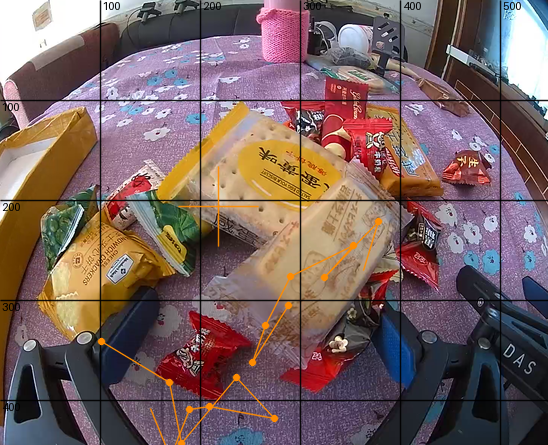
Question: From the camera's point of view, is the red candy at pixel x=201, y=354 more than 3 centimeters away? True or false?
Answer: true

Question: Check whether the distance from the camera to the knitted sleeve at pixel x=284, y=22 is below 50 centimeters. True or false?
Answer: true

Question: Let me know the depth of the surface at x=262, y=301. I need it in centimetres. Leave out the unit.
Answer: 7.4

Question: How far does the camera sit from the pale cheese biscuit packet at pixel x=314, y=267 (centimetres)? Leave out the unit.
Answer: 8.1

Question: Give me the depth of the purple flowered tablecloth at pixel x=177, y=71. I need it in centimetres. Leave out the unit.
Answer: 26.3

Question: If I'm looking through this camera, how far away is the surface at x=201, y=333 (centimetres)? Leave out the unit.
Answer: 8.5

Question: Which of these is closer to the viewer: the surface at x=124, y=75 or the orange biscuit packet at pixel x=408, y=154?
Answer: orange biscuit packet at pixel x=408, y=154

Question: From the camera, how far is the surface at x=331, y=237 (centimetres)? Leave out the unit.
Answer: 8.8

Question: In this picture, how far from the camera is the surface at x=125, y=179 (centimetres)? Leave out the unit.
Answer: 15.7

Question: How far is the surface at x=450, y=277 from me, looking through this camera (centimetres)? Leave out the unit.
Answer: 12.2

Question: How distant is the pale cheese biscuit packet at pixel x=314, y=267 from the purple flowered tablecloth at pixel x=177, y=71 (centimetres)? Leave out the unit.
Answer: 33.2

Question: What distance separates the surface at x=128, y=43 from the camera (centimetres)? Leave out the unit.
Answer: 93.9

